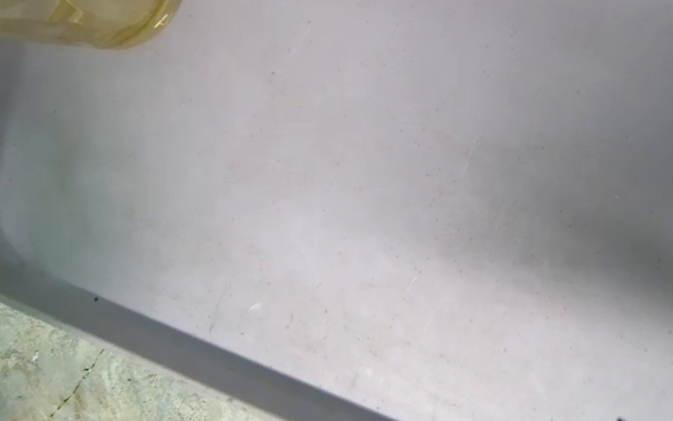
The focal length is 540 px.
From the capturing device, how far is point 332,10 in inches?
7.35

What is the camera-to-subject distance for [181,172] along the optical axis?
0.216 meters

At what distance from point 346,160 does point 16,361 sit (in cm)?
15.9

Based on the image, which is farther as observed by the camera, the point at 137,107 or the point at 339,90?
the point at 137,107

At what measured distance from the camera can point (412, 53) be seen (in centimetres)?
17.6

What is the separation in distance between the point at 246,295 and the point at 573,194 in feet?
0.385

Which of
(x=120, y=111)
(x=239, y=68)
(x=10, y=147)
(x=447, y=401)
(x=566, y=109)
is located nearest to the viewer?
(x=566, y=109)

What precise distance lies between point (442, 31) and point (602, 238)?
0.262 feet

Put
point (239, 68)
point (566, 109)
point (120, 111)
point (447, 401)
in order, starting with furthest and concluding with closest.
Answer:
point (120, 111) > point (239, 68) > point (447, 401) > point (566, 109)

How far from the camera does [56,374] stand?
0.249m

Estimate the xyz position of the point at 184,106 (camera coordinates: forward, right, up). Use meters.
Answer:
(0.214, -0.052, 0.037)

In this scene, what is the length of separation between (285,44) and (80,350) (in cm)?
13.7

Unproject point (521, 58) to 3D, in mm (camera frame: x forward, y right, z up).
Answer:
(162, 59, 45)

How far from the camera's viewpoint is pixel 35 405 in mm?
255

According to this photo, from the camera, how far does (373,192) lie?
0.185 meters

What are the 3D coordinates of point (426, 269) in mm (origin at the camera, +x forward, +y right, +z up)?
(180, 31, -17)

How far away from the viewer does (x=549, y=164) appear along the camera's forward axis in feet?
0.527

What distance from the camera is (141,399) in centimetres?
23.3

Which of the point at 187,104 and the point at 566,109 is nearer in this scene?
the point at 566,109

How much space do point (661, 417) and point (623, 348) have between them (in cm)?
2.1

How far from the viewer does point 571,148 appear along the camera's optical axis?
0.158 m

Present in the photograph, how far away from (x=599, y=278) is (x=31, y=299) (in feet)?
0.678
